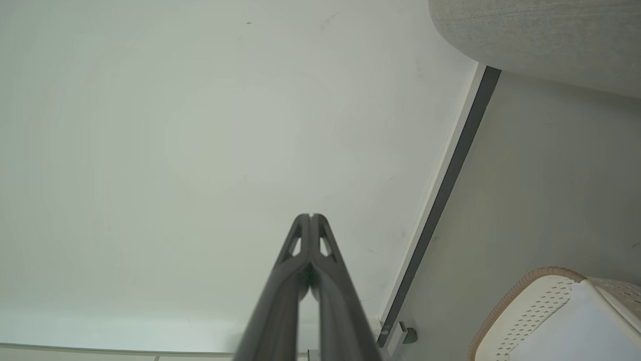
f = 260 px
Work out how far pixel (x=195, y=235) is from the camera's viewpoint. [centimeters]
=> 79.7 cm
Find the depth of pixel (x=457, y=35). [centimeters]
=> 33.2 cm
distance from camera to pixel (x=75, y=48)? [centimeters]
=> 54.5 cm
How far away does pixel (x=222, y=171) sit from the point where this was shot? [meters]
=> 0.711 m
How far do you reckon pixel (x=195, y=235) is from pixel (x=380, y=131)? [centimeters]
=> 63.2 cm
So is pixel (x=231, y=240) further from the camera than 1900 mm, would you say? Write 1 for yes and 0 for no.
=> 0
